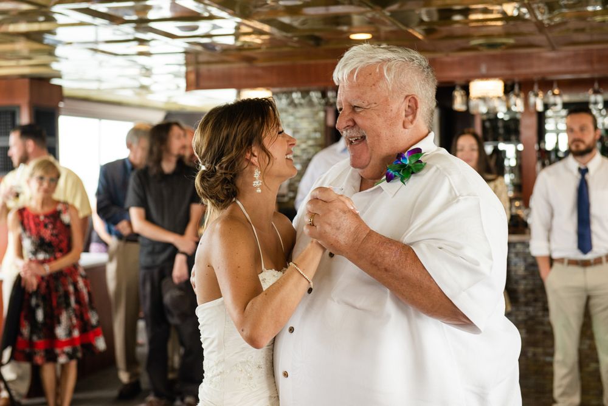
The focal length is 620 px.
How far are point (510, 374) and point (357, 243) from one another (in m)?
0.68

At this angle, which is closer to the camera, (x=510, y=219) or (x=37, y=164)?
(x=37, y=164)

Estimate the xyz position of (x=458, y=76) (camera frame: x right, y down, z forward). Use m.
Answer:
(1.33, -1.09, 5.32)

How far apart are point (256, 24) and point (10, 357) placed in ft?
8.90

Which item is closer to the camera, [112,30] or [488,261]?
[488,261]

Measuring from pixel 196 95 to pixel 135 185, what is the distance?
648 centimetres

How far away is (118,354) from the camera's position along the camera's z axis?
4.73 metres

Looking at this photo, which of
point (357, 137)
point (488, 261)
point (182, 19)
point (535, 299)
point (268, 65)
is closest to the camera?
point (488, 261)

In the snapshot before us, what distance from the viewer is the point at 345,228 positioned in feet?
5.28

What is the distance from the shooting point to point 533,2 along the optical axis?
3.58m

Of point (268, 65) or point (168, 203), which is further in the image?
point (268, 65)

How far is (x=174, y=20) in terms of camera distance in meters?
4.09

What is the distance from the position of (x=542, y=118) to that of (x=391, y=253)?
7.36 m

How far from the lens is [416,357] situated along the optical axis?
5.49ft

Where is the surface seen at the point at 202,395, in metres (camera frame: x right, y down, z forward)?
(-0.33, 0.63, 2.02)

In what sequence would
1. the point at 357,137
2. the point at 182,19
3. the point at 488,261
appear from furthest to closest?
the point at 182,19 > the point at 357,137 > the point at 488,261

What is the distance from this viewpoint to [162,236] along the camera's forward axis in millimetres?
4191

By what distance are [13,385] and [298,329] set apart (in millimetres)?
3493

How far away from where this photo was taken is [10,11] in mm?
3773

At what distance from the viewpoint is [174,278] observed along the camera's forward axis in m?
4.17

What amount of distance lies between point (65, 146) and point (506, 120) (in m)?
7.73

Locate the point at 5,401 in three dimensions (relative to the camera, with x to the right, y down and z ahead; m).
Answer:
(-2.16, 1.44, 4.47)

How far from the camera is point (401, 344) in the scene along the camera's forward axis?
5.49 feet
